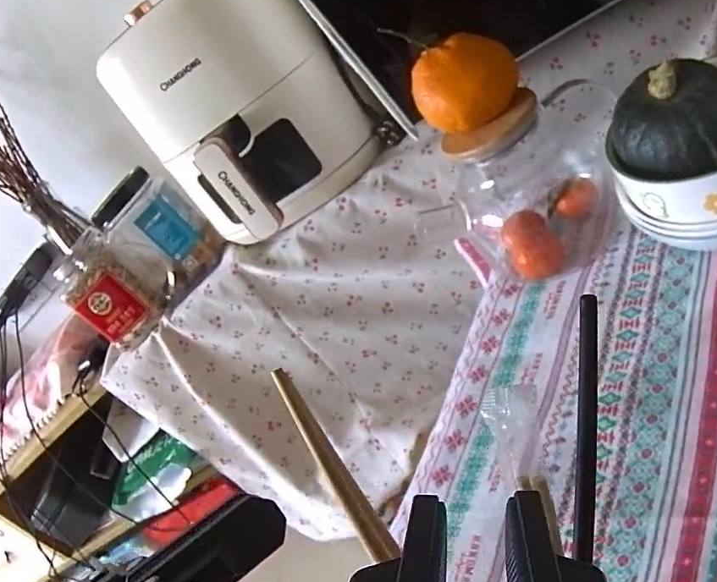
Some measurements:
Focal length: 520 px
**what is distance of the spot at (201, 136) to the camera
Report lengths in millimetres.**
645 millimetres, roughly.

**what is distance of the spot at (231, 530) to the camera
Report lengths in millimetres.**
176 millimetres, roughly.

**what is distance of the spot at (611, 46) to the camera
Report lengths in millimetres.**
553 millimetres, roughly.

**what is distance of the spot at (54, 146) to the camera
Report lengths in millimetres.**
937 millimetres, roughly.

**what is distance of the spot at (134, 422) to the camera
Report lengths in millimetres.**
963 millimetres, roughly.

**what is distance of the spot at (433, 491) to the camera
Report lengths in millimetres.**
418 millimetres, roughly.

